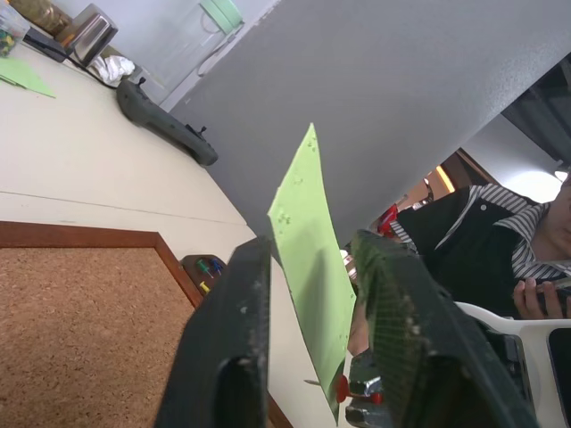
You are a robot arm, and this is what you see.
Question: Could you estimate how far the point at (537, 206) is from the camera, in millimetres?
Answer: About 833 millimetres.

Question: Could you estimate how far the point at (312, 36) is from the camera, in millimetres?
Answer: About 864 millimetres.

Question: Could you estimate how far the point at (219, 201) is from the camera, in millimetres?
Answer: About 664 millimetres.

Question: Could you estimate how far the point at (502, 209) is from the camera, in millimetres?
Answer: About 845 millimetres.

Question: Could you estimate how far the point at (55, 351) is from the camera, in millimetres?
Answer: About 170 millimetres.

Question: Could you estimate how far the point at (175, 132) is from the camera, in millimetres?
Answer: About 677 millimetres.

